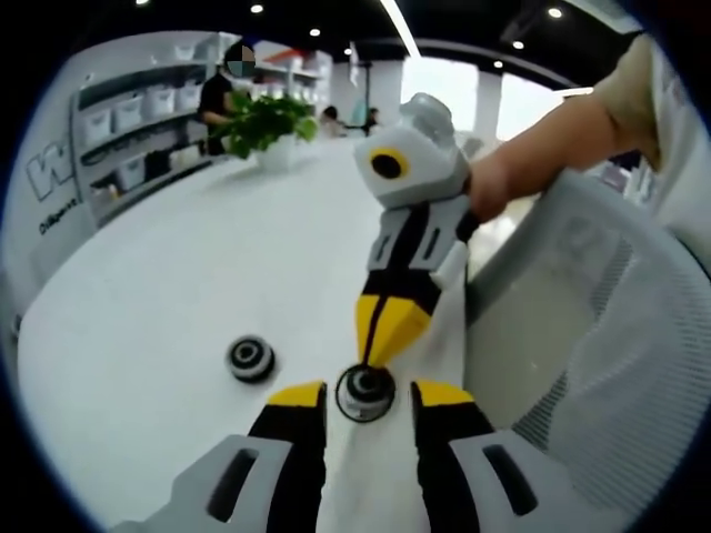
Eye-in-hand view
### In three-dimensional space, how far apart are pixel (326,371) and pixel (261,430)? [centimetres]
Roughly 12.3 cm.

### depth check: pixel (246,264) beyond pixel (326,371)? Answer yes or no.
Yes

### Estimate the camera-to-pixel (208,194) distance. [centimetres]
I'd estimate 57.0 cm.

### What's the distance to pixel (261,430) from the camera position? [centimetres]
Roughly 6.5 cm.

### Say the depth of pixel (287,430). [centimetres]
It's about 6.7 cm away.

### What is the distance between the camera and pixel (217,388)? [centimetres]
That's 15.9 cm.

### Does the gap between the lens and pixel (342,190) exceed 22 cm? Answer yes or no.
Yes

